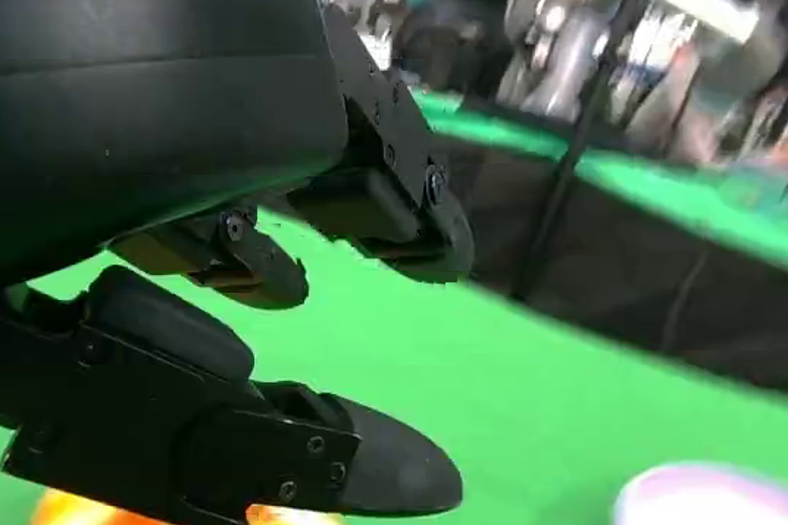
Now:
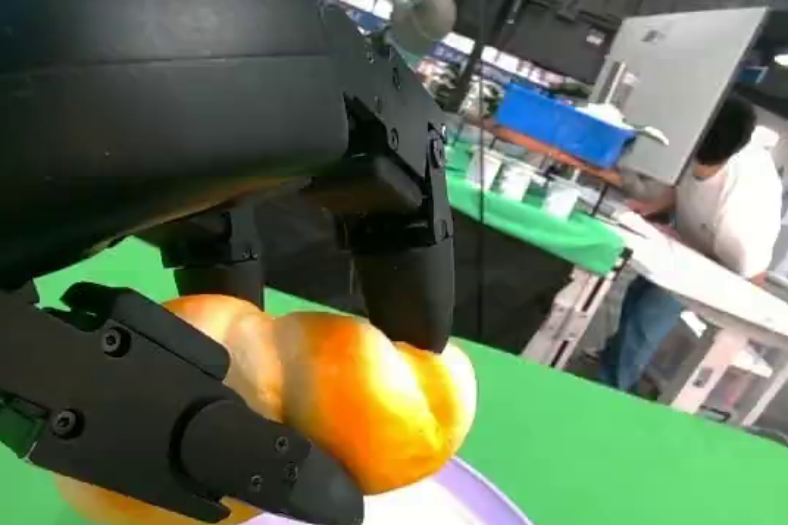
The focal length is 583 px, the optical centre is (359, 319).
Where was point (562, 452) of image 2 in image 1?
out of view
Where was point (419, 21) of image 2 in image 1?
[735, 70]
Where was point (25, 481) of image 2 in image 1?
[489, 506]
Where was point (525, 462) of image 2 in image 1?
out of view
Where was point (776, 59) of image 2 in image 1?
out of view
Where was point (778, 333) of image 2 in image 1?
out of view
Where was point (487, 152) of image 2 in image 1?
out of view
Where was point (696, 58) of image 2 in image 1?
out of view
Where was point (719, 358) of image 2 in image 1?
out of view
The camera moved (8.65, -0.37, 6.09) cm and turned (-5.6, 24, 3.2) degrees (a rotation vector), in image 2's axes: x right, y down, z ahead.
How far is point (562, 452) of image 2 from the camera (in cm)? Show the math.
Match in image 1: out of view, so can't triangulate
Depth: about 43.4 cm
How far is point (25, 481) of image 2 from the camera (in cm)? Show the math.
Match in image 1: (489, 506)
Lens distortion: small
Without the rotation = (489, 506) rotated by (5.6, -24, -3.2) degrees = (249, 443)
Shift in x = 249 - 25 = 224 px
Pixels from centre = 249 - 359 = -110 px
Depth = (focal length * move right - pixels from centre * move ahead) / shift = (583 * 8.65 - (-110) * 6.09) / 224 = (5042.95 - (-669.9)) / 224 = 5712.85 / 224 = 25.5 cm
